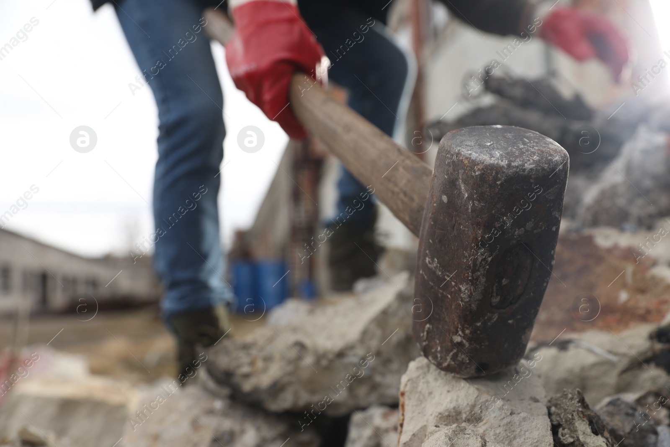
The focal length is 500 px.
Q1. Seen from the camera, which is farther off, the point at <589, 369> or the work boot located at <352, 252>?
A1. The work boot located at <352, 252>

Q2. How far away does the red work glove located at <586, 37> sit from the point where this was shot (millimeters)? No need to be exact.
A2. Approximately 1107 mm

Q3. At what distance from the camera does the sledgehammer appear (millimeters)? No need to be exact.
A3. Approximately 497 mm

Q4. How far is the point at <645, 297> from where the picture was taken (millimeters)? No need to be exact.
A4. Approximately 735 mm

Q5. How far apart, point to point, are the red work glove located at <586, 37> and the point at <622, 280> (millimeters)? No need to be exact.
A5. Approximately 610 mm

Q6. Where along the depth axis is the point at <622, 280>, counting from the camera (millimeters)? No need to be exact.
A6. Approximately 774 mm

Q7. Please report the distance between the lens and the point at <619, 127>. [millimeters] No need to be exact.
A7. Approximately 1089 mm

